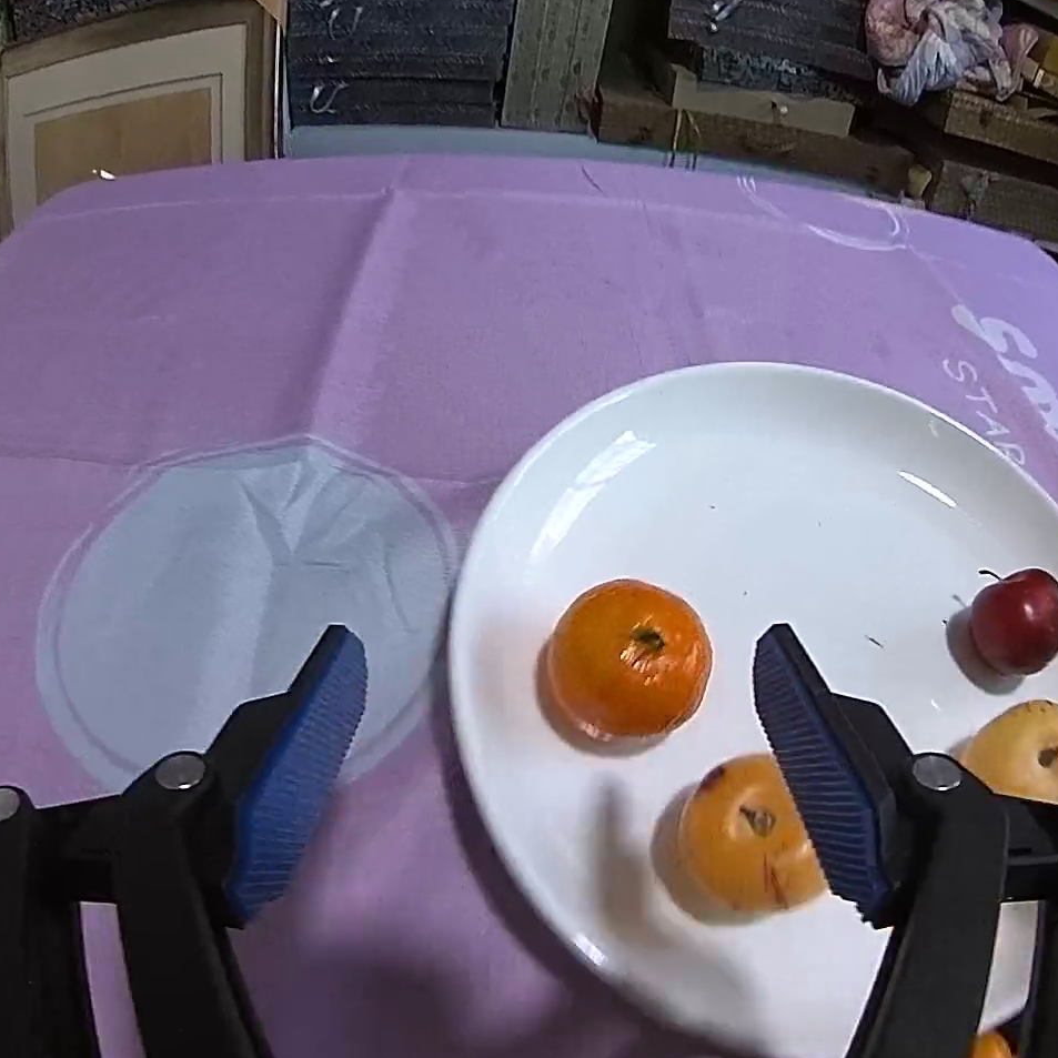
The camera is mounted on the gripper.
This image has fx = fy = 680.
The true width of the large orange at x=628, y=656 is two inches.
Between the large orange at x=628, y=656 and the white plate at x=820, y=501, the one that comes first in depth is the large orange.
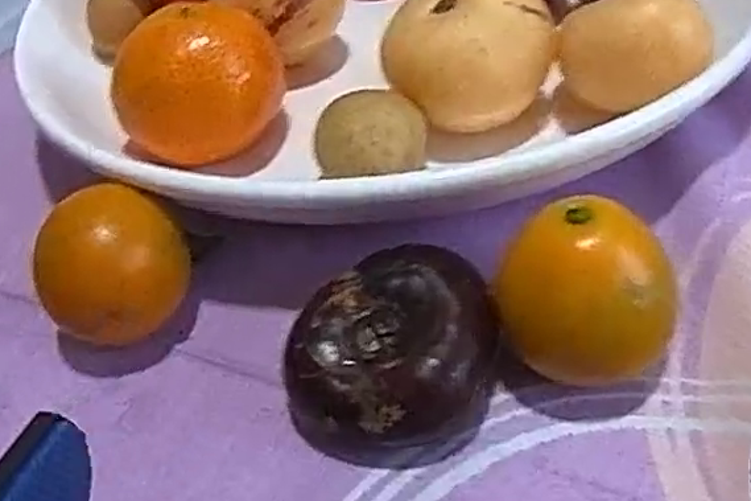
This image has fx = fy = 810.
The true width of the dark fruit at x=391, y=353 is two inches.
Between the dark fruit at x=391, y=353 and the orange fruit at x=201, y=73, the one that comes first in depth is the dark fruit.
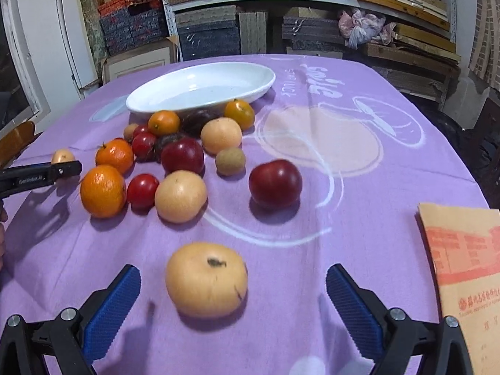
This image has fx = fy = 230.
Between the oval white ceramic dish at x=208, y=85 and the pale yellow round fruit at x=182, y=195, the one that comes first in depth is the pale yellow round fruit.
